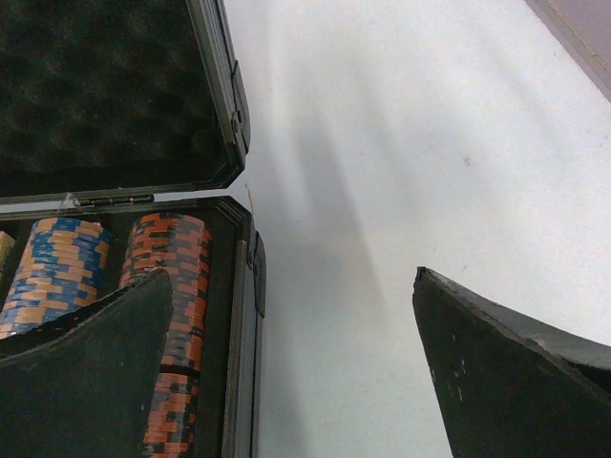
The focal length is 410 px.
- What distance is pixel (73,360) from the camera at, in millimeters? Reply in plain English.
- Roughly 81 millimeters from the viewpoint.
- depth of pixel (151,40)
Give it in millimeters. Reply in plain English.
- It's about 163 millimeters away.
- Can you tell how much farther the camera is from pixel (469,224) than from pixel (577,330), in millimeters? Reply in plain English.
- I'd say 34 millimeters.
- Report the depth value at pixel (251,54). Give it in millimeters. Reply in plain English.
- Looks like 336 millimeters.
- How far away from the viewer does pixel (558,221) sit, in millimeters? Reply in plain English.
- Around 238 millimeters.
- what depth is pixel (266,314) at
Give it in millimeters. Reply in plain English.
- About 226 millimeters from the camera.
